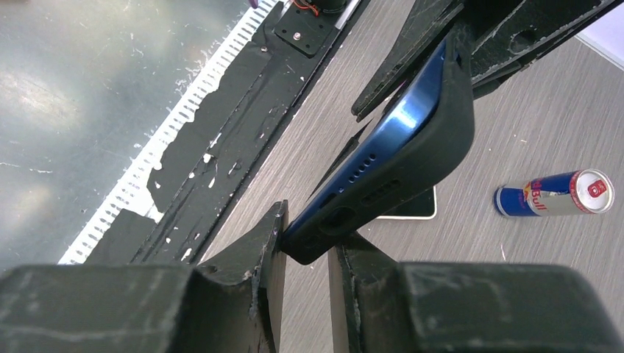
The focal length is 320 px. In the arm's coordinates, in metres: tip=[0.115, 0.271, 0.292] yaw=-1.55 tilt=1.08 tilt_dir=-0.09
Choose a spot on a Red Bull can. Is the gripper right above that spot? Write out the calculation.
Red Bull can: at (575, 193)
Going straight down, the gripper lands at: (307, 213)
Gap right in the picture: about 0.338 m
Gap up in the picture: about 0.039 m
Picture right, in the arm's axes = (cos(yaw), sin(yaw)) = (cos(-1.55), sin(-1.55)) = (0.021, -1.000)
Picture up, in the arm's axes = (-sin(yaw), cos(yaw)) = (1.000, 0.021)
Move = gap right * picture right + gap up * picture up = 0.338 * (0.021, -1.000) + 0.039 * (1.000, 0.021) = (0.046, -0.337) m
Goal = tip + move = (0.115, 0.271) + (0.046, -0.337) = (0.161, -0.066) m
Length of the move = sqrt(0.046^2 + (-0.337)^2) = 0.340 m
Lined up (within 0.02 m)? 0.340 >= 0.02, so no
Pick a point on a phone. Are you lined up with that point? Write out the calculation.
Phone: at (419, 209)
Going straight down, the gripper lands at: (307, 213)
Gap right in the picture: about 0.213 m
Gap up in the picture: about 0.029 m
Picture right, in the arm's axes = (cos(yaw), sin(yaw)) = (cos(-1.55), sin(-1.55)) = (0.021, -1.000)
Picture up, in the arm's axes = (-sin(yaw), cos(yaw)) = (1.000, 0.021)
Move = gap right * picture right + gap up * picture up = 0.213 * (0.021, -1.000) + 0.029 * (1.000, 0.021) = (0.033, -0.212) m
Goal = tip + move = (0.115, 0.271) + (0.033, -0.212) = (0.148, 0.059) m
Length of the move = sqrt(0.033^2 + (-0.212)^2) = 0.215 m
Lined up (within 0.02 m)? 0.215 >= 0.02, so no
